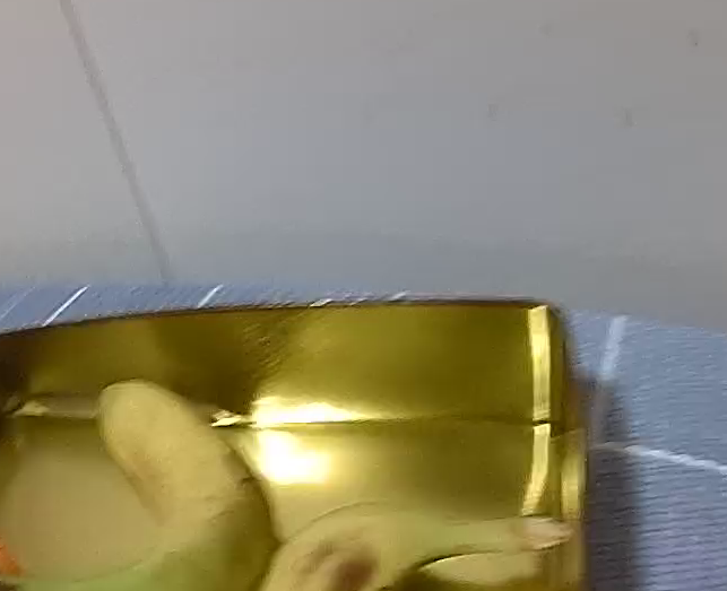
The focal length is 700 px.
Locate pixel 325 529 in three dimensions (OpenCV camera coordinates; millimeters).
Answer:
(-10, 63, 180)

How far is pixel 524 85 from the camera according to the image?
0.305 meters

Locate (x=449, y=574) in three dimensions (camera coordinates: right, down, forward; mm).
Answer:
(27, 81, 194)

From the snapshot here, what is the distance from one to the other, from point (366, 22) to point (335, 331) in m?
0.164

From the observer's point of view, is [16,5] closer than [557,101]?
No

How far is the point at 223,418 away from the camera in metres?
0.272

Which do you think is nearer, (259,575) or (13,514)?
(259,575)

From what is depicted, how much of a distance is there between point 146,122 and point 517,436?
11.23 inches

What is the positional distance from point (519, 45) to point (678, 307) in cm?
14.5

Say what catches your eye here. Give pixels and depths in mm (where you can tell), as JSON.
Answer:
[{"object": "gold metal tray", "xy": [564, 487]}, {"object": "green-tipped banana", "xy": [180, 510], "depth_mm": 177}]

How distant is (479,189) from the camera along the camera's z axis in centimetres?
34.1

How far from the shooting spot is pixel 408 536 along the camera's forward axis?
17.9 cm

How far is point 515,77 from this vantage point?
0.304 m

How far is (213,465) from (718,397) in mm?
190

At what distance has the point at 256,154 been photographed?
0.382 metres

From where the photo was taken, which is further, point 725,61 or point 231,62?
point 231,62

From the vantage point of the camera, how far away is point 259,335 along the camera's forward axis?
252 millimetres

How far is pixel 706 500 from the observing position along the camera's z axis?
20.4 cm
